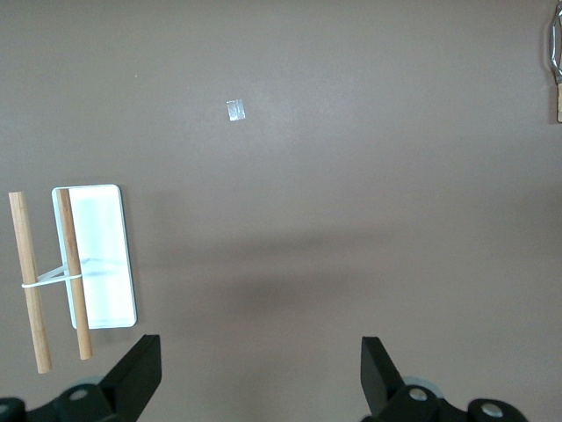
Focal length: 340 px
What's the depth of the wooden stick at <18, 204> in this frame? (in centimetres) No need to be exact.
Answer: About 41 centimeters
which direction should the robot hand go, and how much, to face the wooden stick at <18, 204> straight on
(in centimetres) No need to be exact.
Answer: 32 centimeters left; 5 centimeters up
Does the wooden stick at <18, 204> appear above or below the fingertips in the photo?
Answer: Above
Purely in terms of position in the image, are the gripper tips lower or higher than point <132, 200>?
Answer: Lower
